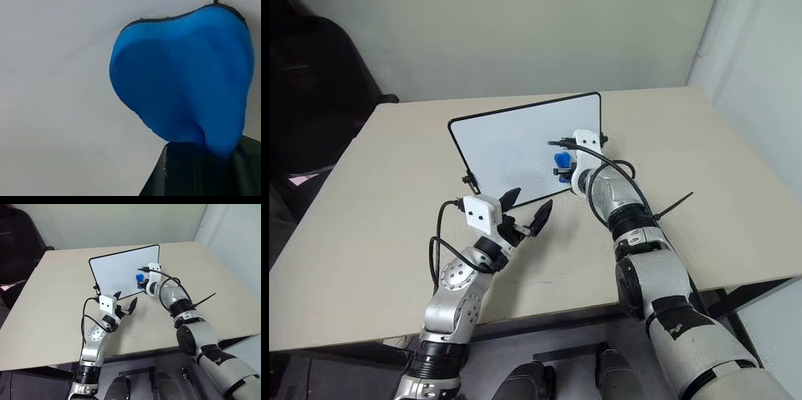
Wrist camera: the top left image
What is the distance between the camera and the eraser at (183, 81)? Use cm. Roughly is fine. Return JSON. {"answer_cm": 8}
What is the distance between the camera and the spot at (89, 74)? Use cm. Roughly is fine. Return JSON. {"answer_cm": 10}
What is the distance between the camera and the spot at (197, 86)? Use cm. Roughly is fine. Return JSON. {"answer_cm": 8}
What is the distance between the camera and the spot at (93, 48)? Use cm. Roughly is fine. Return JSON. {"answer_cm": 10}
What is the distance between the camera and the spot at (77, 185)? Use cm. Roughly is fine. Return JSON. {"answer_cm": 15}
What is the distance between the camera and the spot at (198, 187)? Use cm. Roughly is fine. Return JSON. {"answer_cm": 7}
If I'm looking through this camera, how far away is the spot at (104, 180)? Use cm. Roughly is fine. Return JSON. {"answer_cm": 14}
